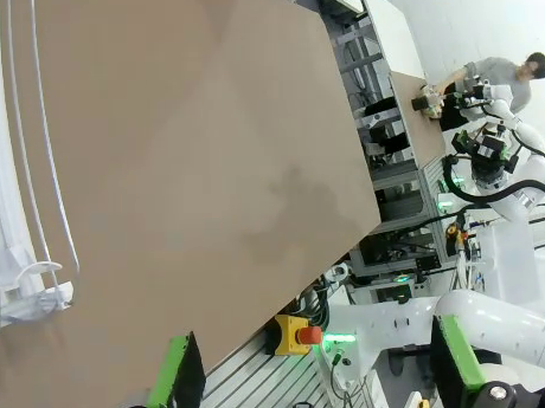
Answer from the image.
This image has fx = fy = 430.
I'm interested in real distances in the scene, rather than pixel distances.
- direct distance the spot at pixel x=398, y=23–the spot at pixel x=115, y=107: 3488 millimeters.
- estimated depth of the spot at pixel x=398, y=23: 3378 millimeters.
- depth order the spot at pixel x=53, y=179 vs the spot at pixel x=115, y=107 - farther: The spot at pixel x=115, y=107.
- closer one (the spot at pixel x=358, y=351, the spot at pixel x=479, y=251): The spot at pixel x=358, y=351.
- camera-nearest of the spot at pixel x=469, y=149 and the spot at pixel x=287, y=202: The spot at pixel x=287, y=202.
- the spot at pixel x=53, y=179 ↔ the spot at pixel x=287, y=202 distance: 455 millimeters.
